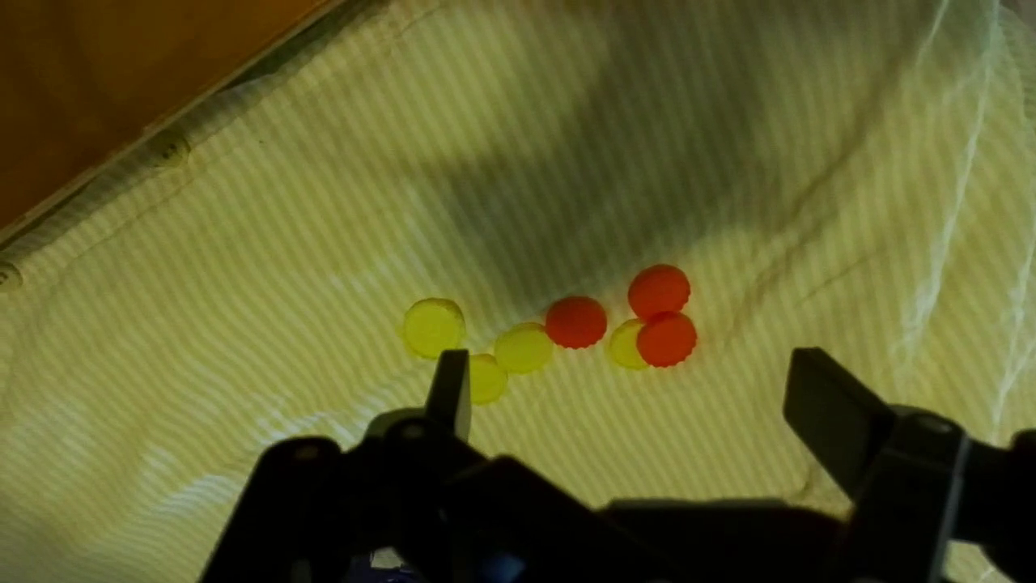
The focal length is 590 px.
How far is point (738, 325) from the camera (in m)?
0.307
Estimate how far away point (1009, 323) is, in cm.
28.1
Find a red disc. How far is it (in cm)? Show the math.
Position in the image: (667, 341)
Opposite edges: (641, 355), (693, 326)
Span in the image = √((693 - 641)² + (355 - 326)²) = 60 px
Actual span ≈ 3.1 cm
Distance = focal length · actual span / span in the image = 590 · 3.1 / 60 = 30.5 cm
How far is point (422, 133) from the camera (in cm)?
26.5
